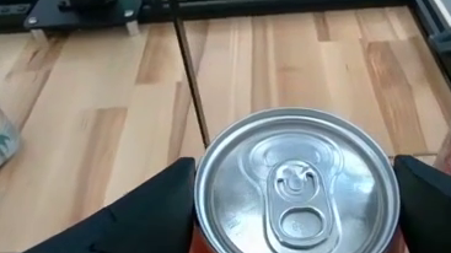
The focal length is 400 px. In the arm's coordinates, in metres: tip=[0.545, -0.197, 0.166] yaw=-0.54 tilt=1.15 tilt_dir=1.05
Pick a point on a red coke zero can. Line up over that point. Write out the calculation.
Red coke zero can: pixel (295, 206)
Going straight down, the gripper lands at: (301, 172)
Gap right in the picture ≈ -0.003 m
Gap up in the picture ≈ -0.013 m
Picture right, in the arm's axes = (cos(yaw), sin(yaw)) = (cos(-0.54), sin(-0.54)) = (0.858, -0.514)
Picture up, in the arm's axes = (-sin(yaw), cos(yaw)) = (0.514, 0.858)
Move = gap right × picture right + gap up × picture up = -0.003 × (0.858, -0.514) + (-0.013) × (0.514, 0.858) = (-0.009, -0.010) m
Goal = tip + move = (0.545, -0.197) + (-0.009, -0.010) = (0.536, -0.207) m
Distance to move = √((-0.009)² + (-0.010)²) = 0.013 m
Lined up before the move (within 0.02 m)? 0.013 < 0.02, so yes
